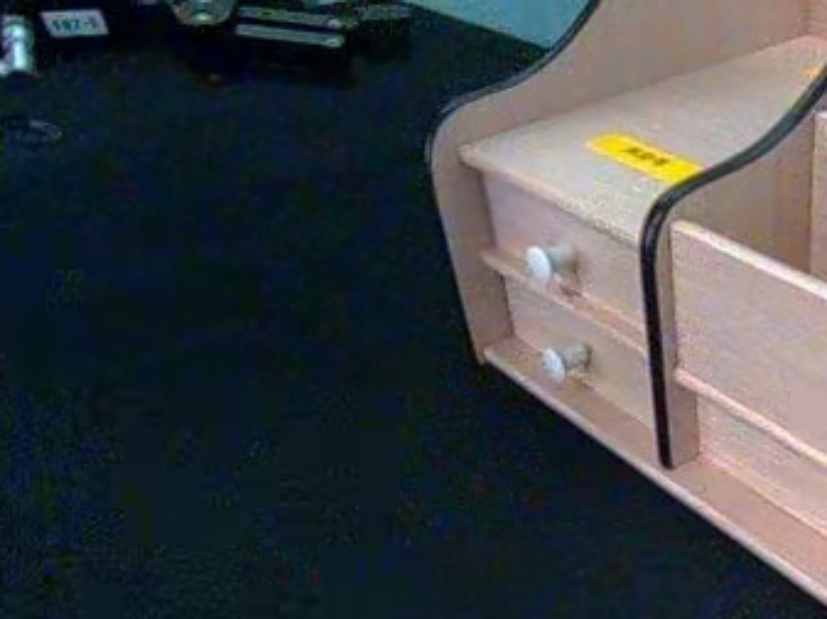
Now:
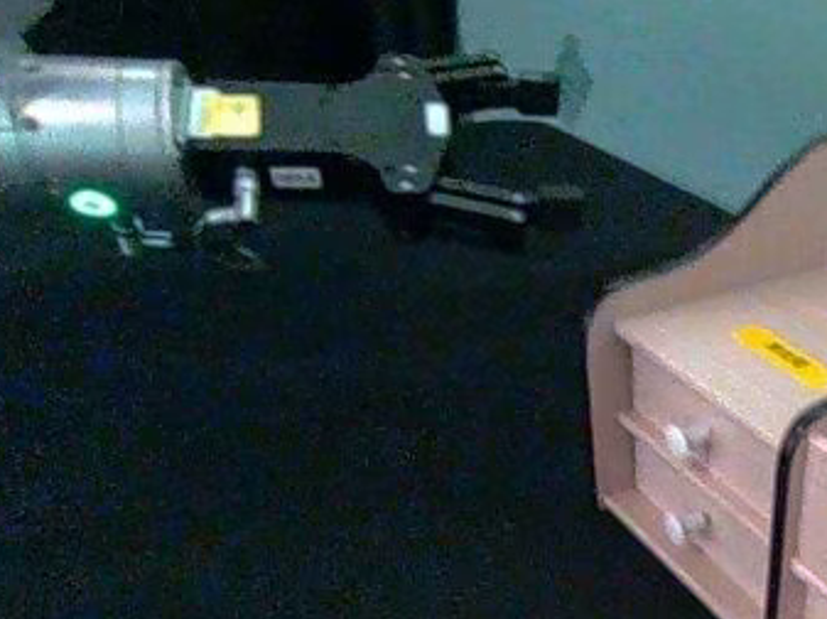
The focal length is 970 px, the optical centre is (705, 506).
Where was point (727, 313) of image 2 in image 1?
[581, 125]
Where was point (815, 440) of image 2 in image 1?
[676, 226]
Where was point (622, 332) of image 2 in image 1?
[467, 157]
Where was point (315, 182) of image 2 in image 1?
[98, 28]
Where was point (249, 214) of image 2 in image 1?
[23, 66]
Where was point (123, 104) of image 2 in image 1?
out of view
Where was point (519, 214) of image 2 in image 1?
[337, 39]
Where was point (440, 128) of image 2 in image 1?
out of view
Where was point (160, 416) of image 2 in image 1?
out of view
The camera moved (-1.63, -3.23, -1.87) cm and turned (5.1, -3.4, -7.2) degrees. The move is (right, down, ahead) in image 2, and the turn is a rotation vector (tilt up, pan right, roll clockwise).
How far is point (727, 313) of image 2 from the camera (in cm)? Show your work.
Same point in image 1: (581, 125)
Lens distortion: small
Corrected for the turn = (581, 125) rotated by (-5.1, 3.4, 7.2) degrees = (684, 214)
Parallax in y = 214 - 313 = -99 px
Pixels from centre = 214 - 506 = -292 px
Depth = (focal length * move down - pixels from centre * move ahead) / parallax = (970 * (-3.23) - (-292) * (-1.87)) / (-99) = (-3133.1 - 546.04) / (-99) = -3679.14 / (-99) = 37.2 cm
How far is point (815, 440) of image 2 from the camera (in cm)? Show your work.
Same point in image 1: (676, 226)
Lens distortion: small
Corrected for the turn = (676, 226) rotated by (-5.1, 3.4, 7.2) degrees = (763, 319)
Parallax in y = 319 - 440 = -121 px
Pixels from centre = 319 - 506 = -187 px
Depth = (focal length * move down - pixels from centre * move ahead) / parallax = (970 * (-3.23) - (-187) * (-1.87)) / (-121) = (-3133.1 - 349.69) / (-121) = -3482.79 / (-121) = 28.8 cm
